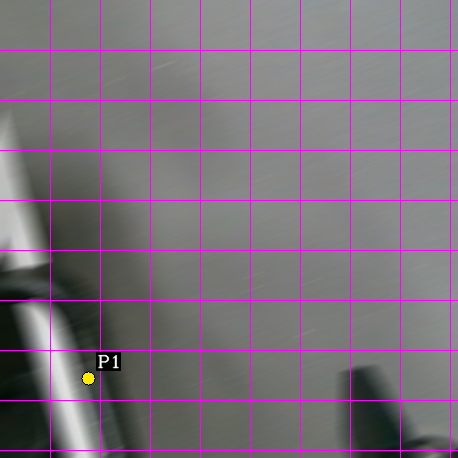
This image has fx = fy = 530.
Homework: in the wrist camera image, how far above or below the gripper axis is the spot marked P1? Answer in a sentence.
That's 0.5 inches up, gripper frame.

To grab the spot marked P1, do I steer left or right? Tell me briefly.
Left, as far as I can tell.

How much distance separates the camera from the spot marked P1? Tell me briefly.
Maybe 5.9 inches.

